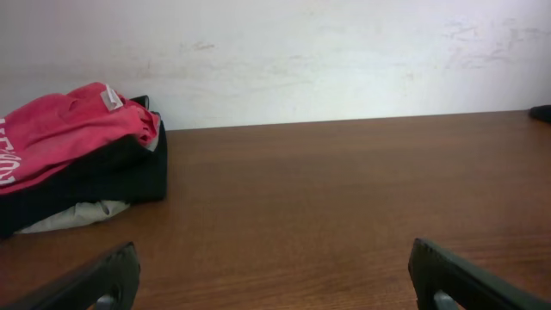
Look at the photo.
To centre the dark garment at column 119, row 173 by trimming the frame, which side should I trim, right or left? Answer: right
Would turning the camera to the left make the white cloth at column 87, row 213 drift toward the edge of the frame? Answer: no
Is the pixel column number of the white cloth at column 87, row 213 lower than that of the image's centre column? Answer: yes
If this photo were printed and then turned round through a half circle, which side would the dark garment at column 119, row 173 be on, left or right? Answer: right
